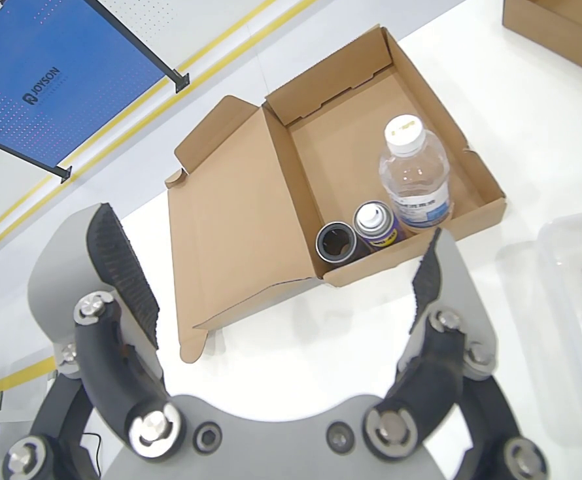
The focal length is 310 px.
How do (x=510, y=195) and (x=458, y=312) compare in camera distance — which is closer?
(x=458, y=312)

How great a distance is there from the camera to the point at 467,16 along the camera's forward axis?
448mm

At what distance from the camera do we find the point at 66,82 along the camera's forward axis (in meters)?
2.097

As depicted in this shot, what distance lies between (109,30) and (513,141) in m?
2.442

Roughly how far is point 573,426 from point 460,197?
0.256m

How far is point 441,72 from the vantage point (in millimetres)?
445

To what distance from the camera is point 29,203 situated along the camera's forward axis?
9.855ft

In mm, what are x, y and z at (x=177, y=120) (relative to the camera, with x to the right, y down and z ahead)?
(-820, -861, 2182)

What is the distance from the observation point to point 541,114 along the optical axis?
370 millimetres

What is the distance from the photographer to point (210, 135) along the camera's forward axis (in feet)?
1.766

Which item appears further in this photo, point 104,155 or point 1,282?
point 1,282

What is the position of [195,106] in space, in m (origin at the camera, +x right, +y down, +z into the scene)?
(-0.678, -0.939, 2.131)

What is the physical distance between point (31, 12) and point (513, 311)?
2.681 m

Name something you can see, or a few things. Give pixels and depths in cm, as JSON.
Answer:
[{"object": "box", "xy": [347, 131], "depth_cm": 48.9}]

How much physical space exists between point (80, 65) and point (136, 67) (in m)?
0.379

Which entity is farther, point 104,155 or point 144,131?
point 104,155

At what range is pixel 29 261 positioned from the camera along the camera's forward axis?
267.1 cm

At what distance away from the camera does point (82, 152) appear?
2.660 metres
